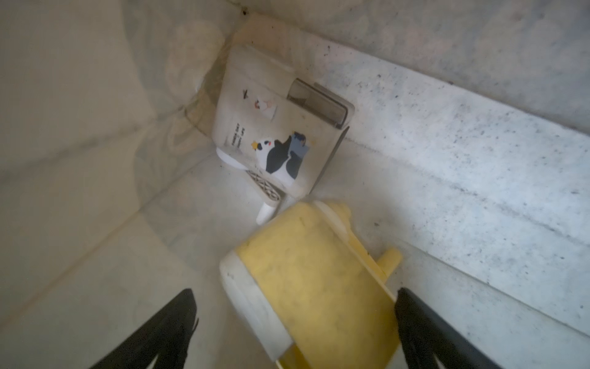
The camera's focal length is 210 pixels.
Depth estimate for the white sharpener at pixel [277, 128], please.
about 12.7 centimetres
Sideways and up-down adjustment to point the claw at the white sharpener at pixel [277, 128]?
left 1.1 centimetres, then up 6.0 centimetres
